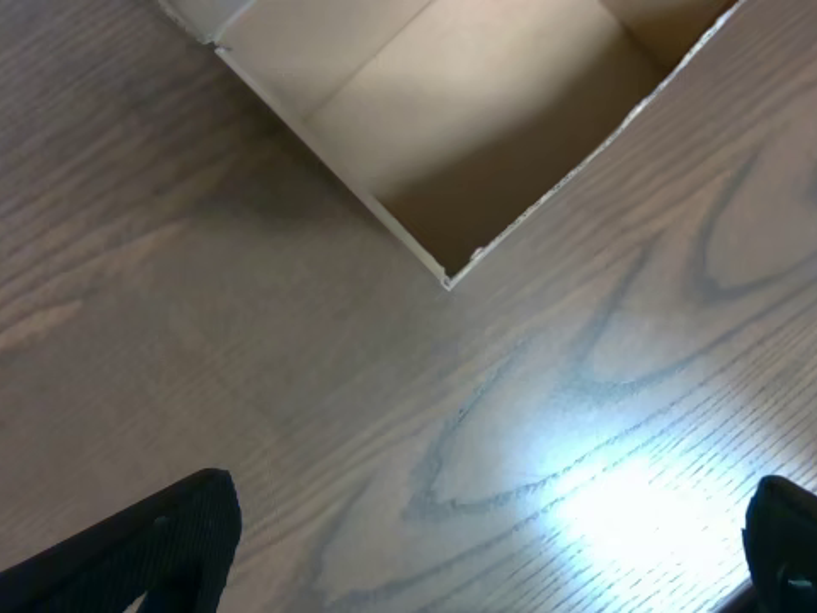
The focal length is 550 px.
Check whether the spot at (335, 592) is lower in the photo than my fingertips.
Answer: yes
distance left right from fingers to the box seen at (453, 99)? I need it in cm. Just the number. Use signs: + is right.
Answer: -2.0
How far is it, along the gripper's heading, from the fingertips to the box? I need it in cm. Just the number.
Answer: 27.6
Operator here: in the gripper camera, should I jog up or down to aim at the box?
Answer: up
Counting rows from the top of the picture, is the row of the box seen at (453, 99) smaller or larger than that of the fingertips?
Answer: smaller
